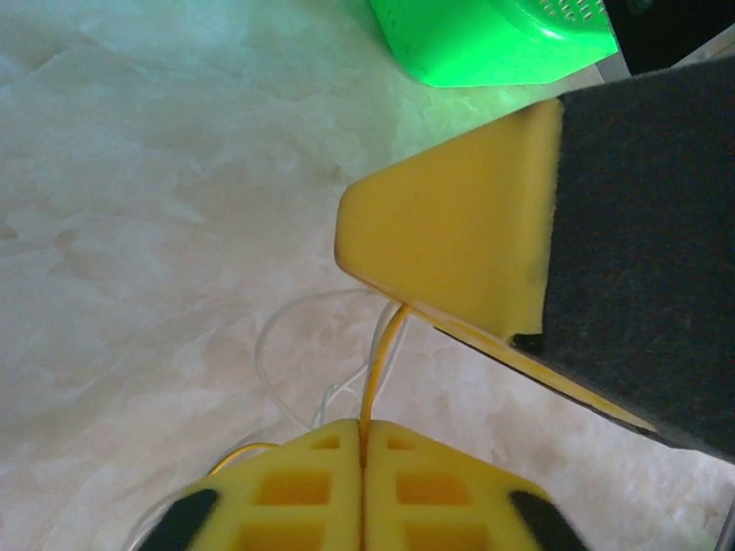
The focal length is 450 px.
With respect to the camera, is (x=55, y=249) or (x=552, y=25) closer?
(x=55, y=249)

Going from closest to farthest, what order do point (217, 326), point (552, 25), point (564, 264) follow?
point (564, 264) → point (217, 326) → point (552, 25)

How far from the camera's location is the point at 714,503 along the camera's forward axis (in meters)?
0.35

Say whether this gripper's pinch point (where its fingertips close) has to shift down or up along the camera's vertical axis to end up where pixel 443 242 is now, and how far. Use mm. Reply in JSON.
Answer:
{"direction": "up", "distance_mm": 40}

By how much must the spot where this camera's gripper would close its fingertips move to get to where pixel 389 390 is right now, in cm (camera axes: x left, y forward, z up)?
(-1.5, 13.7, -2.3)

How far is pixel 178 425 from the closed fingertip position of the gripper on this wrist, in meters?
0.11

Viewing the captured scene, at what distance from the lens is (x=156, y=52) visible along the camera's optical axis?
0.22 m

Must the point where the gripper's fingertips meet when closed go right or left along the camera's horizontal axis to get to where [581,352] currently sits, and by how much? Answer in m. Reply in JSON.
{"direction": "right", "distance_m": 0.027}

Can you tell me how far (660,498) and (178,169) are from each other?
381 millimetres

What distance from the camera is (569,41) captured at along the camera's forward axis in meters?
0.24

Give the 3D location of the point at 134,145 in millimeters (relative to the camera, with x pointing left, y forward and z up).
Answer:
(100, 199, 59)

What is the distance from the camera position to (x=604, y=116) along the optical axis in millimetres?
58

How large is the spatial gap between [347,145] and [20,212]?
16.2 cm

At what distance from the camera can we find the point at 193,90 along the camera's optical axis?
221mm

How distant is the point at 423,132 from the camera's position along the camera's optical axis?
0.983 feet

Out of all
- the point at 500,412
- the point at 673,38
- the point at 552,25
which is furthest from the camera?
the point at 500,412

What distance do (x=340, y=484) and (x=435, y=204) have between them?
44mm

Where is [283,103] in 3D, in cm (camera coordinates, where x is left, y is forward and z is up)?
(4.2, 24.7, 9.6)

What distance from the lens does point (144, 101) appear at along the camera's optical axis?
0.21m

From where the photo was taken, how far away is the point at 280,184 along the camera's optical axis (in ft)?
0.76

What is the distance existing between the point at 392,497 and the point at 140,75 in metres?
0.22

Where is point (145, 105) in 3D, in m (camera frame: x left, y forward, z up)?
(0.099, 0.206, 0.080)

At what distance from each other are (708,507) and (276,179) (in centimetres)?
40.3

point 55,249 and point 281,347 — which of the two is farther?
point 281,347

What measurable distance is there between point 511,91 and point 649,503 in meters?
0.33

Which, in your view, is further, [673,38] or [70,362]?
[70,362]

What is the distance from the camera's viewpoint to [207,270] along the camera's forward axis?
7.87 inches
